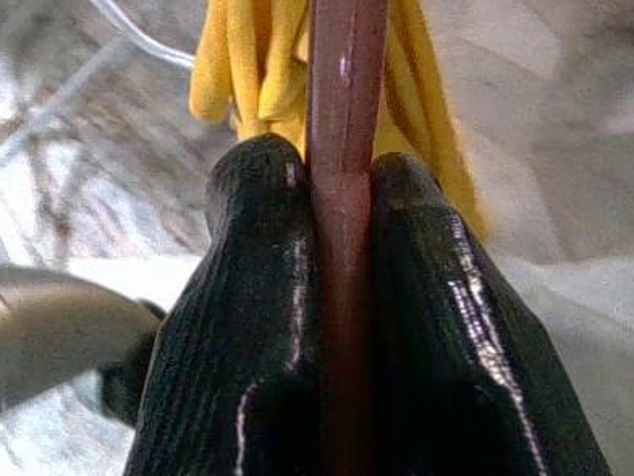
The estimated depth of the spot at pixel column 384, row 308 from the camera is 0.069m.
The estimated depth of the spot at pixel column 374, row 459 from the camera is 0.069m.
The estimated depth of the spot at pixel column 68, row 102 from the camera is 1.127m.
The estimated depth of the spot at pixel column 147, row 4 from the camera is 1.169m.
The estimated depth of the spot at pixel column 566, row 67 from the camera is 0.941m.
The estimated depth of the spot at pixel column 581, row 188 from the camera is 0.891m.
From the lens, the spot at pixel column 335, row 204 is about 0.080m away.
